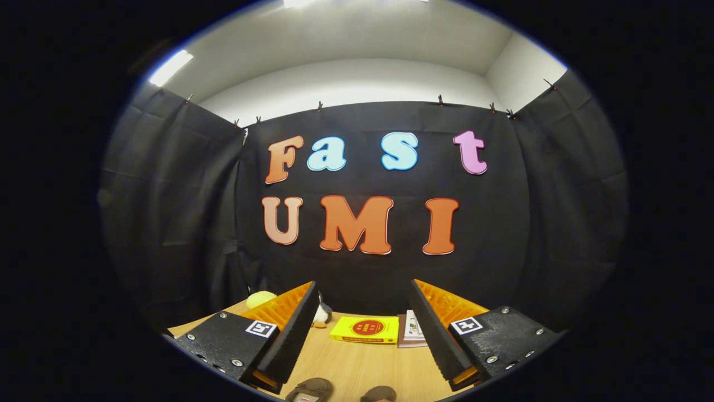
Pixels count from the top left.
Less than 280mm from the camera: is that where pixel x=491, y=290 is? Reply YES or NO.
NO
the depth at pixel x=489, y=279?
702mm.
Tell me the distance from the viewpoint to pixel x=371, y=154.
Its depth is about 936mm.
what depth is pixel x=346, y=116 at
Somewhere near 1015mm.
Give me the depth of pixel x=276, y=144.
The camera is 1100mm from pixel x=276, y=144.
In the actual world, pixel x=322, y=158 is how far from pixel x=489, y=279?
The distance is about 1187mm.
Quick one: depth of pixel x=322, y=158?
That's 999mm.
